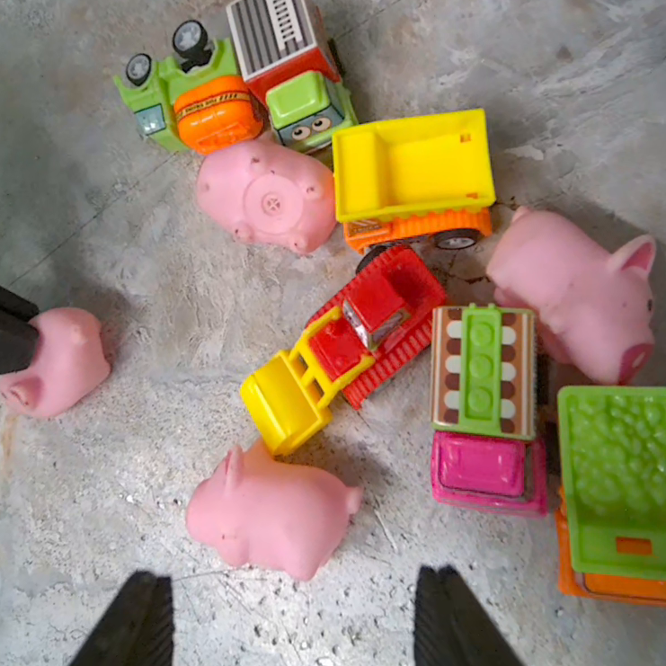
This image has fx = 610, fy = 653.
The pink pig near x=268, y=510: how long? Approx. 4.1 centimetres.
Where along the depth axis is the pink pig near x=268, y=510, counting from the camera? Approx. 16.2 centimetres.
